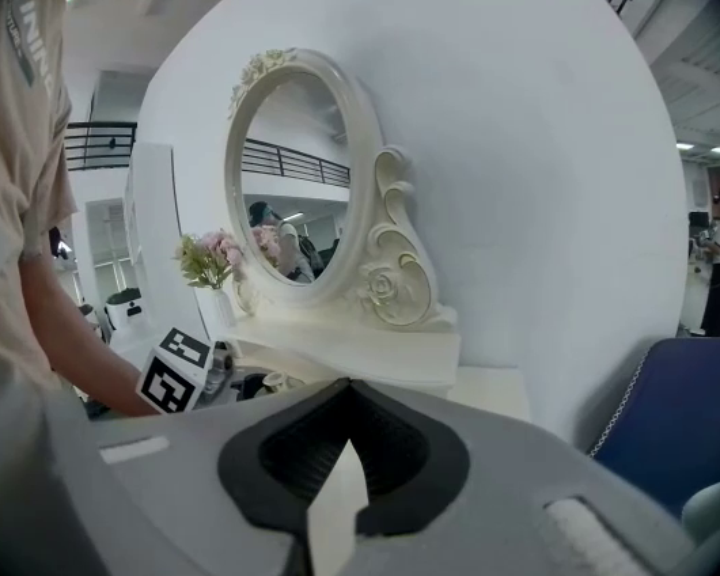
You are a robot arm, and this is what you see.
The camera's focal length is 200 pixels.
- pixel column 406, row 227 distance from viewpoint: 33.1 cm
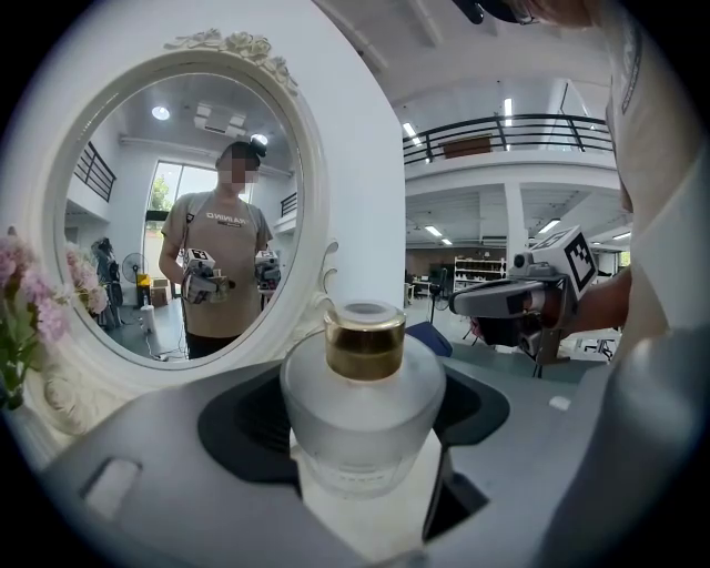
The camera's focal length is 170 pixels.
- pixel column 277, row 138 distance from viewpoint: 26.4 cm
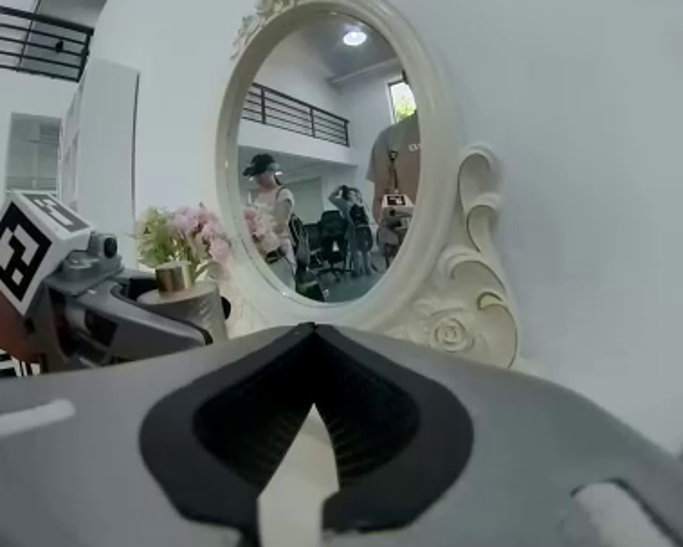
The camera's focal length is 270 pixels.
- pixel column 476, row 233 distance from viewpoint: 31.8 cm
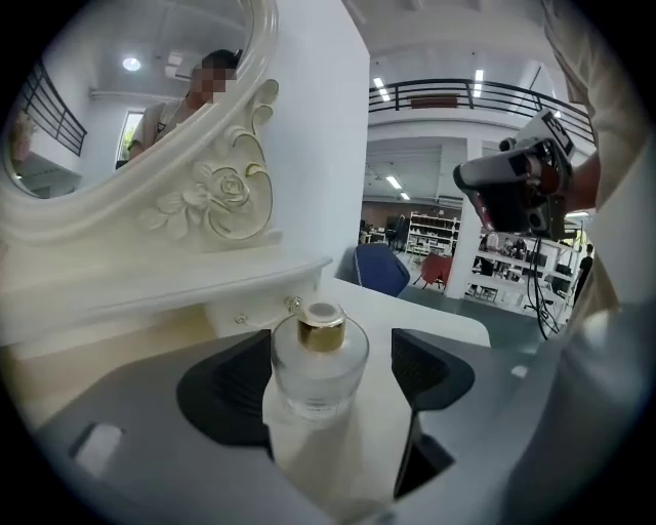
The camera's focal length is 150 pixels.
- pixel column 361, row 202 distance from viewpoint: 74.0 cm
